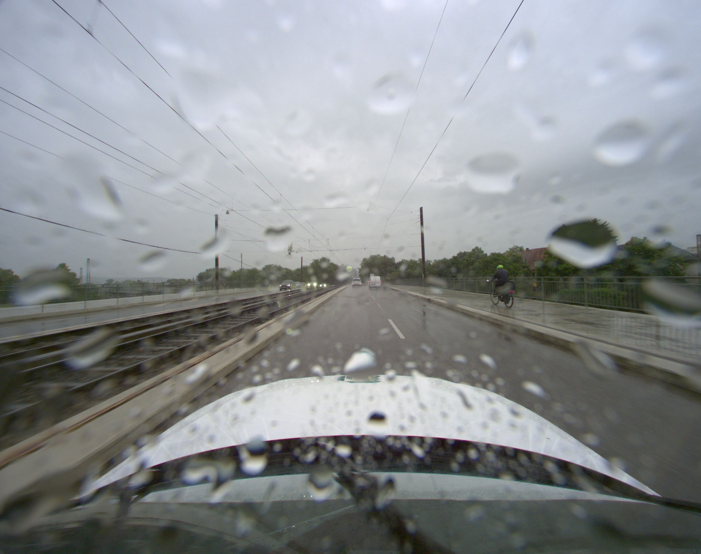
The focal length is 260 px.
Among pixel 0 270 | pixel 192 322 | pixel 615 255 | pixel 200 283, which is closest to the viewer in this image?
pixel 192 322

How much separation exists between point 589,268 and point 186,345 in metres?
70.0

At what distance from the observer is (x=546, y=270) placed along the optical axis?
2329 inches

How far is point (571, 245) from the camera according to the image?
54653 mm

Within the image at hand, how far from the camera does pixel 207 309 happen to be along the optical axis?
13.7 meters

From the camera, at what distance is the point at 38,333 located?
748cm

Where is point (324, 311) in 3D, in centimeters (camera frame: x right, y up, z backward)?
(-139, -163, -1198)

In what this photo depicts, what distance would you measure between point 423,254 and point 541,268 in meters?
41.3

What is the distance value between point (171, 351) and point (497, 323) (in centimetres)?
879

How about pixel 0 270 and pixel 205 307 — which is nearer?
pixel 205 307

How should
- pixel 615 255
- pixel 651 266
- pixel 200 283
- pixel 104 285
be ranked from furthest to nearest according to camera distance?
pixel 615 255, pixel 651 266, pixel 200 283, pixel 104 285

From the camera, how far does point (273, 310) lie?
12405 mm

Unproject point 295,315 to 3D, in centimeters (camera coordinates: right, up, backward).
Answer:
(-222, -145, -965)

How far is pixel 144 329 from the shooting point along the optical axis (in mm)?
7875

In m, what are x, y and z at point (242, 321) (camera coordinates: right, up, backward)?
(-4.10, -1.65, -9.49)

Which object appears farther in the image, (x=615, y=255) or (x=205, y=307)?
(x=615, y=255)

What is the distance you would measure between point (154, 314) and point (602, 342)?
15.0 m

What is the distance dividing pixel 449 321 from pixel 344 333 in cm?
384

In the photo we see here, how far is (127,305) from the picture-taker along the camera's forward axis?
1809 cm

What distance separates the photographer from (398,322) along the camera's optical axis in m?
8.82

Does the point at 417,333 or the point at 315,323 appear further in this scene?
the point at 315,323

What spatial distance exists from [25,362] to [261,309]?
345 inches

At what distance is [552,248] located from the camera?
2418 inches
